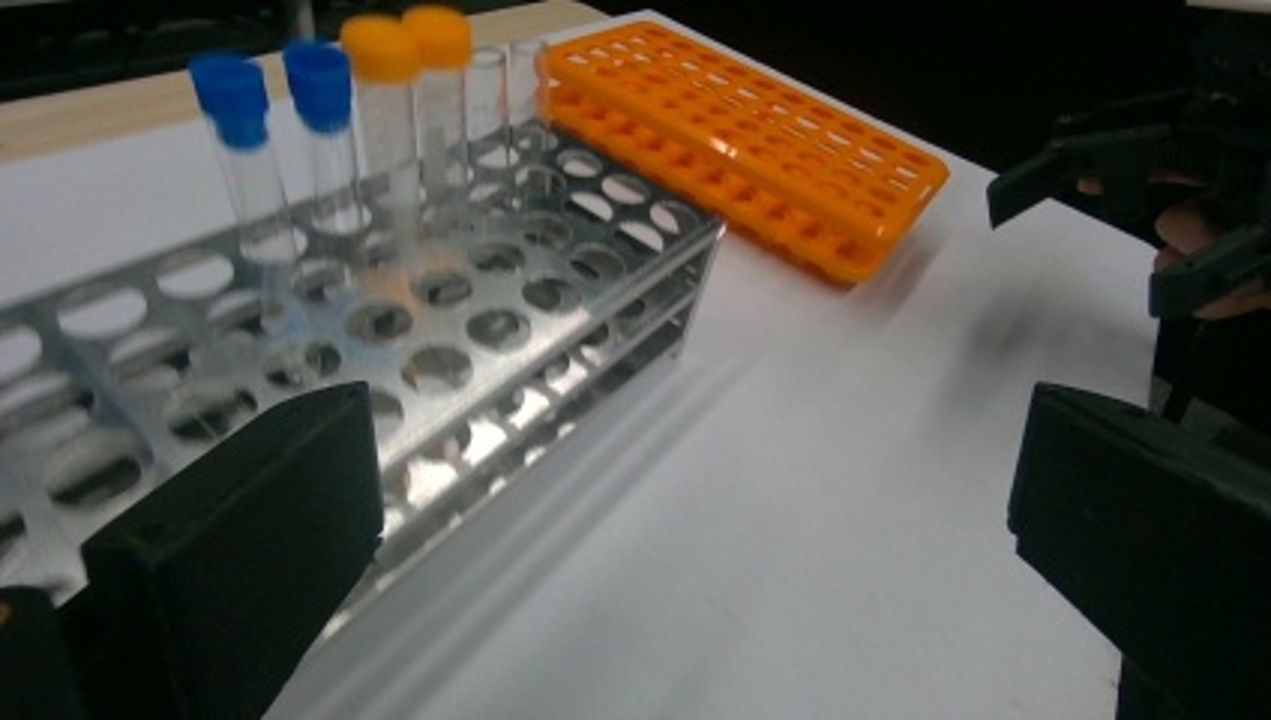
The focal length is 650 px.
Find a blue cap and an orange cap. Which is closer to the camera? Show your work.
Blue cap: at (319, 79), depth ≈ 16.8 cm
Orange cap: at (436, 43), depth ≈ 19.7 cm
Compare the depths: 16.8 < 19.7
Answer: blue cap
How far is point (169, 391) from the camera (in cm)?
15.3
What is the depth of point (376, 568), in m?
0.188
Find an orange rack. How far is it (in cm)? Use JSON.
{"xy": [819, 187], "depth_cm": 35.7}
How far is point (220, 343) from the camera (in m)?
0.166
